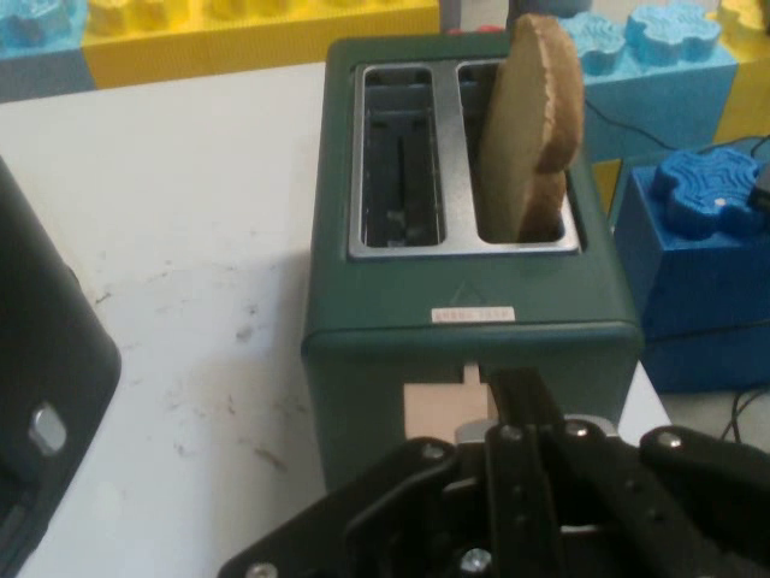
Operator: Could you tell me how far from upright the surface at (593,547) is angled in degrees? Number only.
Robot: 72
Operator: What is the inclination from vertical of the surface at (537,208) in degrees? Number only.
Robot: 17
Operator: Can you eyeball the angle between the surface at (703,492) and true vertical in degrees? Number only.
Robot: 16
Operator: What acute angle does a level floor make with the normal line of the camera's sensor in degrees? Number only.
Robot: 48
